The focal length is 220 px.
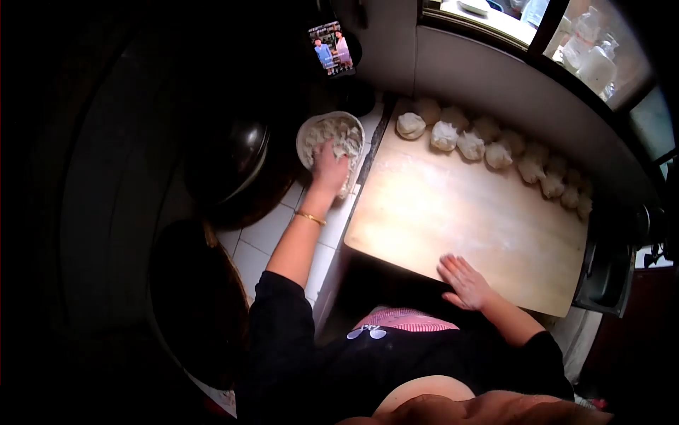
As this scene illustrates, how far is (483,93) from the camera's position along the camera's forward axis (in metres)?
0.519

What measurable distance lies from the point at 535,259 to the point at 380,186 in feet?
1.714

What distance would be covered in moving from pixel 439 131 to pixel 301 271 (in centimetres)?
46.1

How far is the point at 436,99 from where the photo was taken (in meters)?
0.541

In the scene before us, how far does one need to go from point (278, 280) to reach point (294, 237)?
7.9cm

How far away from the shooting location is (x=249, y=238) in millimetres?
607

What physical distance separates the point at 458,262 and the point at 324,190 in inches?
14.11

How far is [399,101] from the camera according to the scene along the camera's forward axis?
1.951 ft

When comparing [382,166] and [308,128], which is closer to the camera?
[308,128]

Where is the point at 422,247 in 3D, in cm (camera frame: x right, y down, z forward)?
(17.6, 8.8, 51.4)

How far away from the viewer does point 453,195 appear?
0.521m

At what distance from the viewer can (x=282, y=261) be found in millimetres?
343

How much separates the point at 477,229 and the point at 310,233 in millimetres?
412

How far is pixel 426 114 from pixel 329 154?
0.331 m

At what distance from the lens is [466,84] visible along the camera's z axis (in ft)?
1.762

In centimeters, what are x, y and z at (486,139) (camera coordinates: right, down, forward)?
(37.7, -20.2, 49.6)

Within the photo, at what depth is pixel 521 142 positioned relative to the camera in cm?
46.5

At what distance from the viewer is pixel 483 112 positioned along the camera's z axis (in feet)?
1.631

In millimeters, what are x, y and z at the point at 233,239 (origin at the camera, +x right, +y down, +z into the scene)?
(-370, 87, 607)
